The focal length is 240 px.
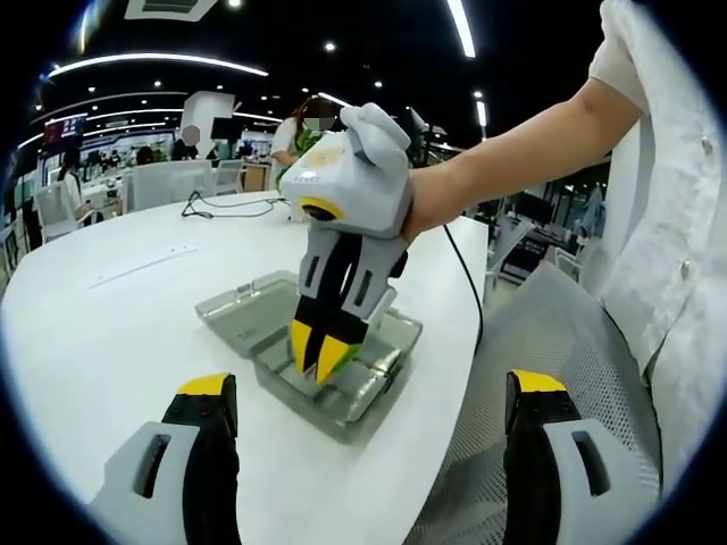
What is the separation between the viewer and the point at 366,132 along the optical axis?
11.5 centimetres

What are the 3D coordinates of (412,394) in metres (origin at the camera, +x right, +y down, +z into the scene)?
(0.047, 0.134, 0.231)

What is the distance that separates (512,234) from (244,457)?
5.391 ft

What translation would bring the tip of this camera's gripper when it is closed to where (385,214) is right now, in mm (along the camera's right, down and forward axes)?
(7, -93, 28)

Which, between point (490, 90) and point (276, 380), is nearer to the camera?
point (276, 380)

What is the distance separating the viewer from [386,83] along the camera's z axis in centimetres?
359.0

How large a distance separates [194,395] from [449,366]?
0.926 feet

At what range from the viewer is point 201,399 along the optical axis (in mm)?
66

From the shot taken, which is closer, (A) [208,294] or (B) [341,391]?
(B) [341,391]

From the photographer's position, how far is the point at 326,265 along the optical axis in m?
0.19

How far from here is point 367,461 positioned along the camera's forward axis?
15.3cm

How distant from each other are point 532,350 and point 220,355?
14.29 inches

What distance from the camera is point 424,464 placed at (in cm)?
15.3

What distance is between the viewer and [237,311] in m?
0.26

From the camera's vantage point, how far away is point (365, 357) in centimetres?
27.2

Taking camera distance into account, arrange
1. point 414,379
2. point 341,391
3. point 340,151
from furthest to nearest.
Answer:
1. point 414,379
2. point 341,391
3. point 340,151

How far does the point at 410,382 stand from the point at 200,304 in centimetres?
26.8

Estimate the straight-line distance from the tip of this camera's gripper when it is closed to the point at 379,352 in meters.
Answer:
0.17

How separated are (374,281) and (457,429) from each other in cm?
18.6

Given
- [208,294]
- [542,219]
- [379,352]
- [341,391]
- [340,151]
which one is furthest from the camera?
[542,219]

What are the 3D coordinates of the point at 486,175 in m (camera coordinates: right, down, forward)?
(0.103, -0.084, 0.181)

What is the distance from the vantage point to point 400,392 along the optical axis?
0.758 feet

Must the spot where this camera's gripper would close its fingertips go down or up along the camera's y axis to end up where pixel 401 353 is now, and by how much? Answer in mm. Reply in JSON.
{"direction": "down", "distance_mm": 24}

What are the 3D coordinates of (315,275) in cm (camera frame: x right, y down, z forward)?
(-4.3, 0.4, 19.0)

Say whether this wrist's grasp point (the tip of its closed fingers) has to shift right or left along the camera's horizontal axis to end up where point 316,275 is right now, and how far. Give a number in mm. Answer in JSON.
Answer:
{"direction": "left", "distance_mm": 46}

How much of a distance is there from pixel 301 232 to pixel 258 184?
4450 mm

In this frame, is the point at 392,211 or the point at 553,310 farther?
the point at 553,310
